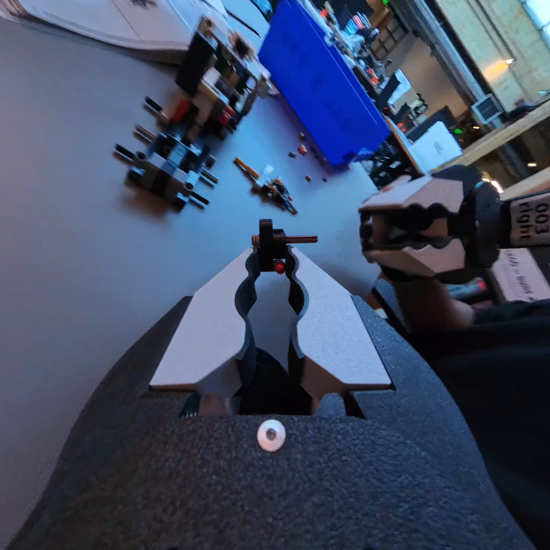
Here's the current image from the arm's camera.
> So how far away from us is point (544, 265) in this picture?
Somewhere near 477 millimetres.
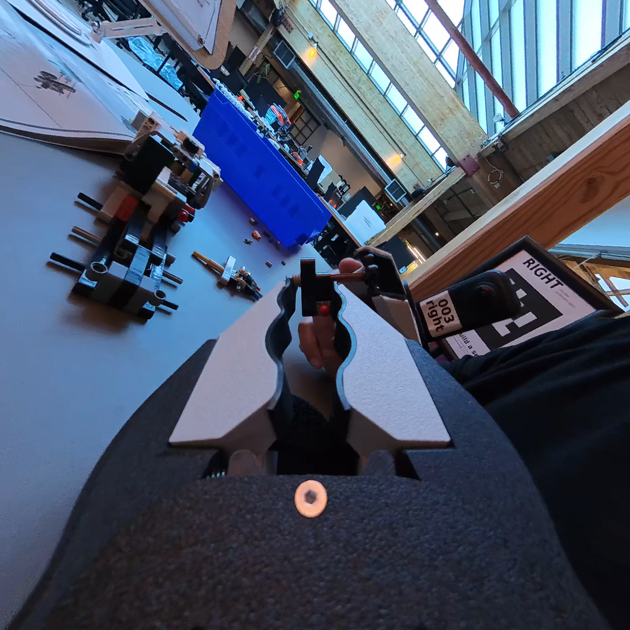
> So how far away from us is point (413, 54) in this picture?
Somewhere near 4389 millimetres.
